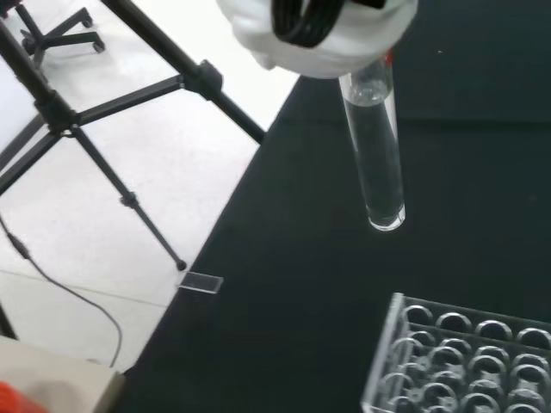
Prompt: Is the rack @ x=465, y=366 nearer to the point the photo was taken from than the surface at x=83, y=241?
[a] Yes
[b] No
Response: a

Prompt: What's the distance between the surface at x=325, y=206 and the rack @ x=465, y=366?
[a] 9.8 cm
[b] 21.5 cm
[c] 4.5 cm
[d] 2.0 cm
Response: b

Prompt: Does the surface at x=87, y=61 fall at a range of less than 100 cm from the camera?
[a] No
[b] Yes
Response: a

